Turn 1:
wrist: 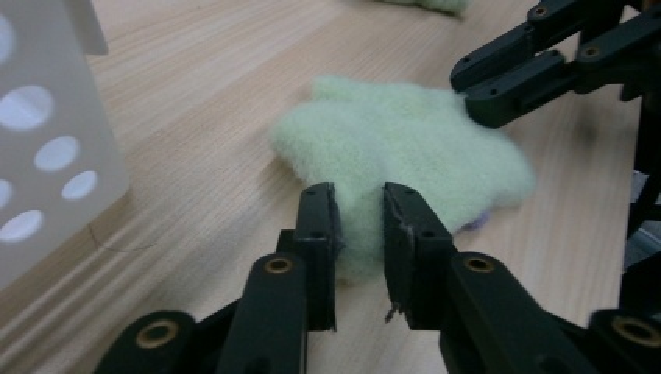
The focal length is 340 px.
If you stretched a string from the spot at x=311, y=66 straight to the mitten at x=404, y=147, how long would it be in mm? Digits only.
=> 75
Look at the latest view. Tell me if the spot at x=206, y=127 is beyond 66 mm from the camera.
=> Yes
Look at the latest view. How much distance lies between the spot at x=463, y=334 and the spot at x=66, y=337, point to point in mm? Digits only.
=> 100
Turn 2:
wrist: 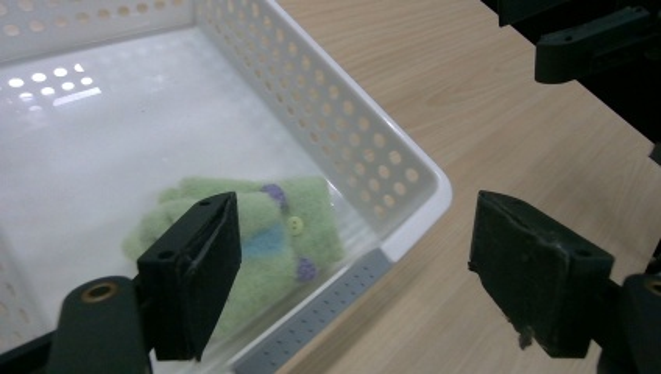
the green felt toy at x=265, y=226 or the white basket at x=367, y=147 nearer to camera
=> green felt toy
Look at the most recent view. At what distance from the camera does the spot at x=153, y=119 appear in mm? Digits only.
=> 255
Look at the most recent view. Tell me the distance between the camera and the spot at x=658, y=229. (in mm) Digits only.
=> 354
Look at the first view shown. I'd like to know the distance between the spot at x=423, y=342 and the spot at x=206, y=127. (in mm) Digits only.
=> 112
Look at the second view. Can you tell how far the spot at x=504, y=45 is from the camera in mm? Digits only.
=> 471
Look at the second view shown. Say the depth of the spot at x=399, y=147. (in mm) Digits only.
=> 202
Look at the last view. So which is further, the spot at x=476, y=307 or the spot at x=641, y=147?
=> spot at x=641, y=147
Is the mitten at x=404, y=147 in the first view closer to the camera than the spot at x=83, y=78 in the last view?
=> Yes
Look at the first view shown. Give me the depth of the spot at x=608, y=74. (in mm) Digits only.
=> 129
